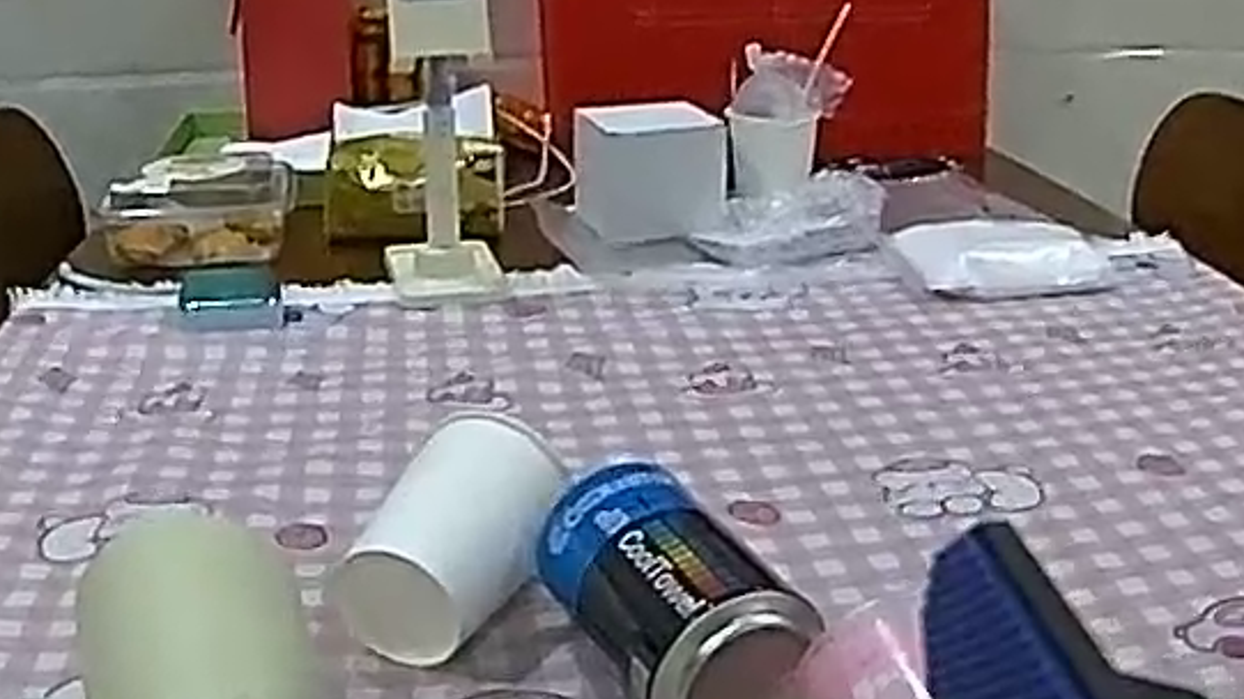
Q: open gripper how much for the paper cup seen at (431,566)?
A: approx. 2.3 inches
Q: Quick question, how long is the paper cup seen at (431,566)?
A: approx. 4.1 inches
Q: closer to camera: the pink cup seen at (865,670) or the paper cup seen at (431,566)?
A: the pink cup
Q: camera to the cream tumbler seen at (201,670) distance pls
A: approx. 15.5 inches
